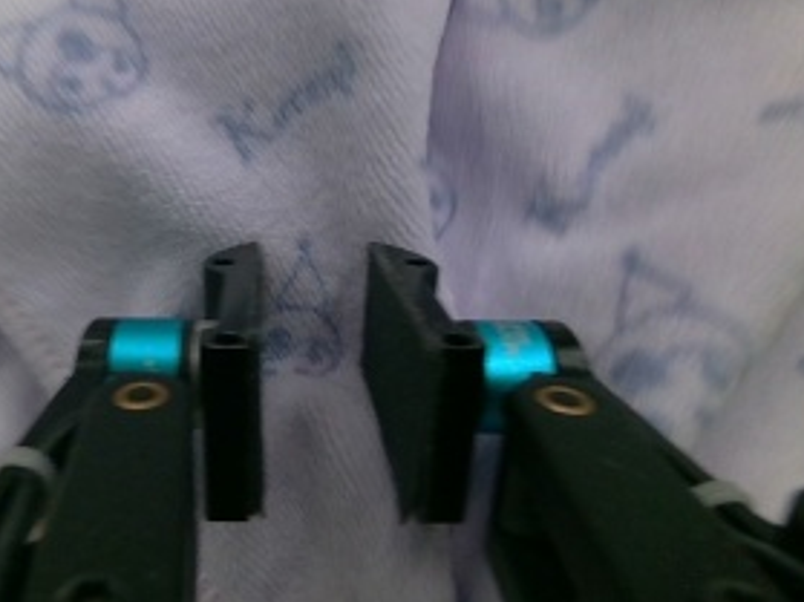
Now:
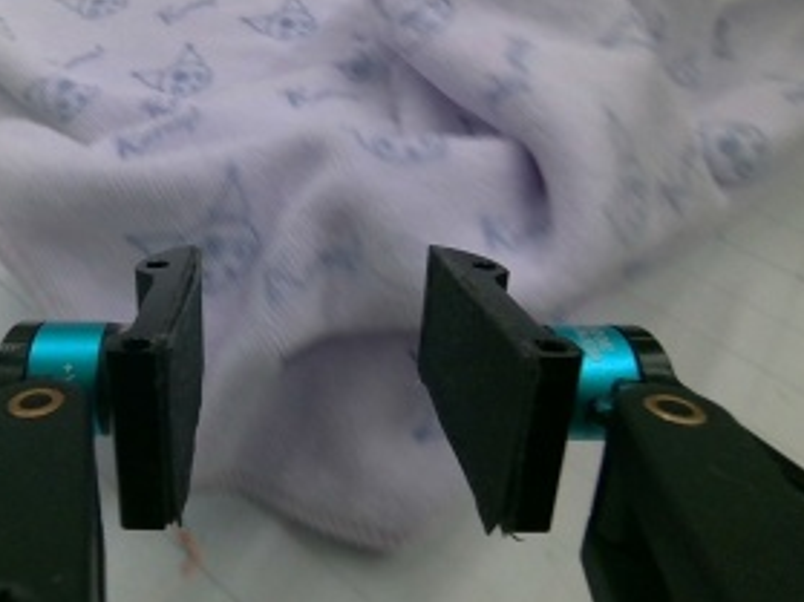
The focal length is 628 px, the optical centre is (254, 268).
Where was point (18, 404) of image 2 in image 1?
on the gripper
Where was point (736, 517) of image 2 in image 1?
on the gripper
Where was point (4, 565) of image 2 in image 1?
on the gripper
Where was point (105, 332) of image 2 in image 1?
on the gripper
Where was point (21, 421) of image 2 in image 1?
on the gripper
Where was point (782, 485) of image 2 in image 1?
on the gripper
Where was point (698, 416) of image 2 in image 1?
on the gripper
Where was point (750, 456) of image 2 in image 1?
on the gripper
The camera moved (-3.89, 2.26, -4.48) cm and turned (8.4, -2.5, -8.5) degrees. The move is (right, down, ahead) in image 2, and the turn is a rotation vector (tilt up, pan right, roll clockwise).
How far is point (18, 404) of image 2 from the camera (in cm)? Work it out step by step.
In image 1: it moves with the camera, so can't triangulate
Depth ≈ 7.0 cm
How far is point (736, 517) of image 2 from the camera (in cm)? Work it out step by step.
In image 1: it moves with the camera, so can't triangulate
Depth ≈ 5.5 cm
